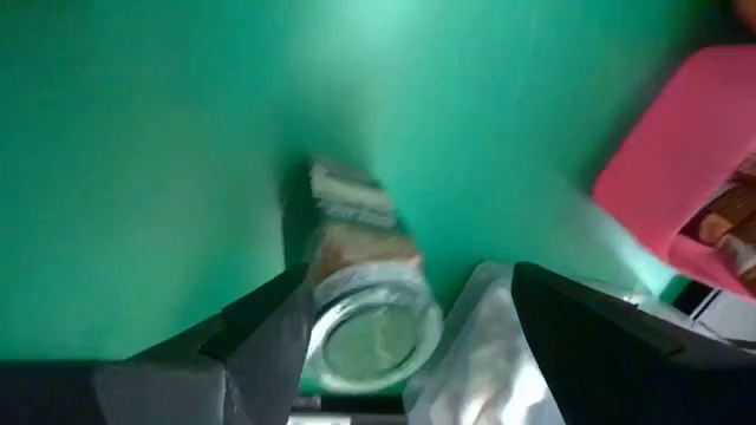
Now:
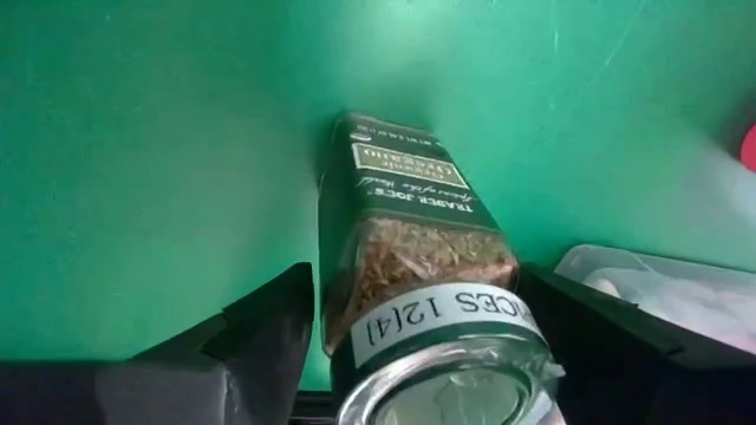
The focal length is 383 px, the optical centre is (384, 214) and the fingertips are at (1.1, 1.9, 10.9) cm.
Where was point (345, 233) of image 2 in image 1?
[306, 238]
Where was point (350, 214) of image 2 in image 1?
[310, 224]
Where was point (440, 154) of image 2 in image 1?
[372, 188]
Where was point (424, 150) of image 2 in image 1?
[362, 186]
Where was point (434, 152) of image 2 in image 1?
[368, 187]
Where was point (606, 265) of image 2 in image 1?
[501, 276]
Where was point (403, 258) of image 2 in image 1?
[346, 252]
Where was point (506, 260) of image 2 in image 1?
[415, 255]
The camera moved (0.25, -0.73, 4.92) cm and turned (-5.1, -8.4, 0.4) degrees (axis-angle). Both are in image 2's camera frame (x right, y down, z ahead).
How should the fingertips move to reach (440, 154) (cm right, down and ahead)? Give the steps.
In image 1: (372, 188)
Lens distortion: small, but the parallax is too slight for a reliable depth
Estimated depth ≈ 13.4 cm
Right of the camera = (x - centre x) × depth / focal length = (440 - 384) × 13.4 / 383 = 2.0 cm
Down from the camera = (y - centre y) × depth / focal length = (154 - 214) × 13.4 / 383 = -2.1 cm
From the fingertips = (right, down, depth) - fingertips = (2.0, -2.1, 13.4) - (1.1, 1.9, 10.9) = (0.9, -4.0, 2.5) cm
Between the fingers? no
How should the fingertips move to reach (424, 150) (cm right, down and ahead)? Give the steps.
In image 1: (362, 186)
Lens distortion: small
Without the rotation = (362, 186) rotated by (5.1, 8.4, -0.4) degrees = (418, 151)
Parallax in x = 418 - 424 = -6 px, too small to triangulate
Estimated depth ≈ 13.4 cm
Right of the camera = (x - centre x) × depth / focal length = (424 - 384) × 13.4 / 383 = 1.4 cm
Down from the camera = (y - centre y) × depth / focal length = (150 - 214) × 13.4 / 383 = -2.2 cm
From the fingertips = (right, down, depth) - fingertips = (1.4, -2.2, 13.4) - (1.1, 1.9, 10.9) = (0.3, -4.1, 2.5) cm
Between the fingers? no
